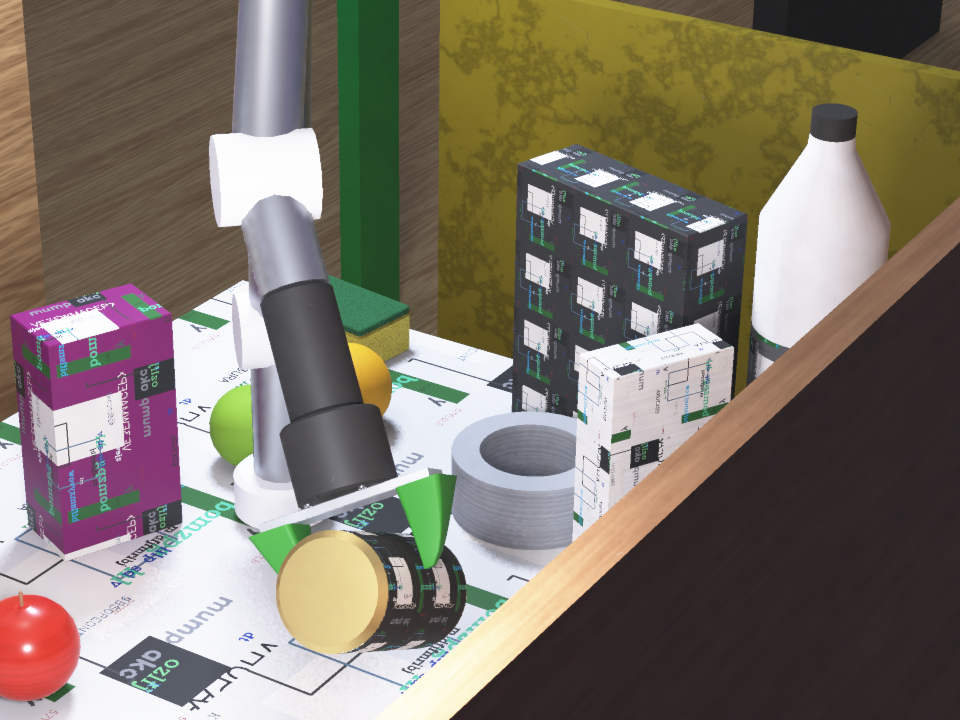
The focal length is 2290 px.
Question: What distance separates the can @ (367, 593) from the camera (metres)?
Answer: 1.21

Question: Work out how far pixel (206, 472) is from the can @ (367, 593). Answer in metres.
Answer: 0.51

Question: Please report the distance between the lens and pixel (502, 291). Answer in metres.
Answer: 2.27

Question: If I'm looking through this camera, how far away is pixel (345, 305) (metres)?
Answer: 1.86

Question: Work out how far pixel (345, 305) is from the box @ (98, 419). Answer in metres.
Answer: 0.35

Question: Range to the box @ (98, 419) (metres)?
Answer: 1.55

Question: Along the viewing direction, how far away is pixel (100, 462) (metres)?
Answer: 1.57

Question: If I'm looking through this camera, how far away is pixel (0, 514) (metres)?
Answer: 1.64

